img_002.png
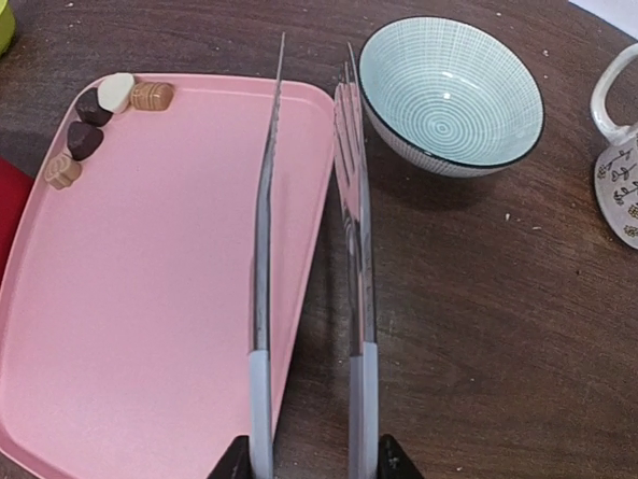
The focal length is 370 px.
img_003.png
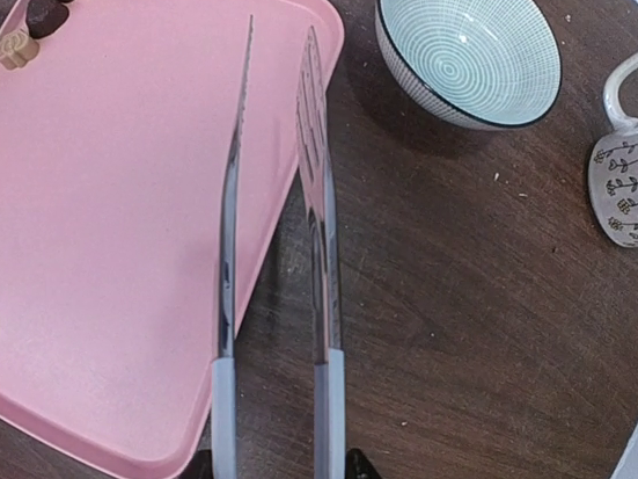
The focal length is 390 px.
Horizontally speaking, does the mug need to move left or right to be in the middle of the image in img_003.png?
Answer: Left
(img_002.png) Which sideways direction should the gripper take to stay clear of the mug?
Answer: Left
